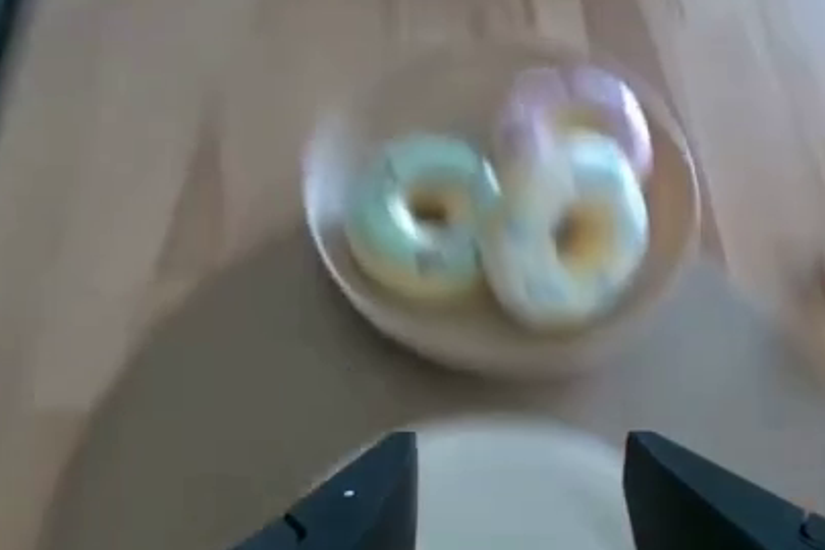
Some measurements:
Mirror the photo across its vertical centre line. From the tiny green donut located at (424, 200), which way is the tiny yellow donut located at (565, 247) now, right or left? left
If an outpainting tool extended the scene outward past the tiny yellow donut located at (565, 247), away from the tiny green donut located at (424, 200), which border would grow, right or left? right
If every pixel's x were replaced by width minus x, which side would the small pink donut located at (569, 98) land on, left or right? left
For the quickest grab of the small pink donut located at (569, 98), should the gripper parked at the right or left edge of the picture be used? right
